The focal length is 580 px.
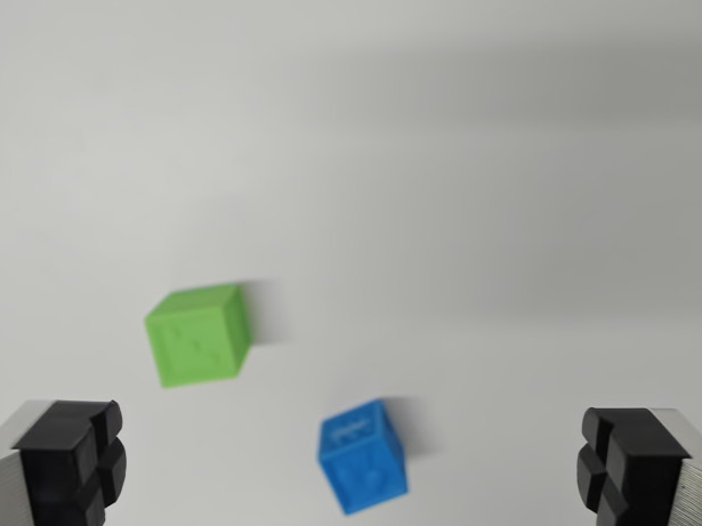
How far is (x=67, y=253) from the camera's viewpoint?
0.443 meters

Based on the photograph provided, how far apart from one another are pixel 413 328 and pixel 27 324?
0.301 meters

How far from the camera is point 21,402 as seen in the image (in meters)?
0.477

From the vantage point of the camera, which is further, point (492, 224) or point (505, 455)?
point (505, 455)

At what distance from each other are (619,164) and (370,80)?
189 mm

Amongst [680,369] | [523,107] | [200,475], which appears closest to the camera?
[523,107]

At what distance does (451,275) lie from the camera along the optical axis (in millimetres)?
441

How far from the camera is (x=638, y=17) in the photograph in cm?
39.1

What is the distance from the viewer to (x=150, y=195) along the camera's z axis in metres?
0.430

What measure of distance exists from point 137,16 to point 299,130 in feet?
0.426

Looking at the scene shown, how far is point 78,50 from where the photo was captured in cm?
40.4

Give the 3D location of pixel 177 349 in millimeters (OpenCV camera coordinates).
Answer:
(-121, 61, 408)

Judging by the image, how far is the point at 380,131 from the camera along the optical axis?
41.4cm

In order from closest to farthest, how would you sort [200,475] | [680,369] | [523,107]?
[523,107], [680,369], [200,475]

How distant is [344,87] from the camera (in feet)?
1.333

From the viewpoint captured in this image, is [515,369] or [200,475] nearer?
[515,369]

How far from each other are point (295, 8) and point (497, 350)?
0.293m

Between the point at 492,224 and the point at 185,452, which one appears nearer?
the point at 492,224

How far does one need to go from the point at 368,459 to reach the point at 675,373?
25.5 centimetres

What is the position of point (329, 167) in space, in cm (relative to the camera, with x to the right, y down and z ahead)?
(-1.6, -7.0, 42.1)

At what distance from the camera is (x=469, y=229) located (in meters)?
0.432

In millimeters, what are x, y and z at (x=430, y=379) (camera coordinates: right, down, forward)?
(65, 94, 465)

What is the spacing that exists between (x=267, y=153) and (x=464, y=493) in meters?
0.326
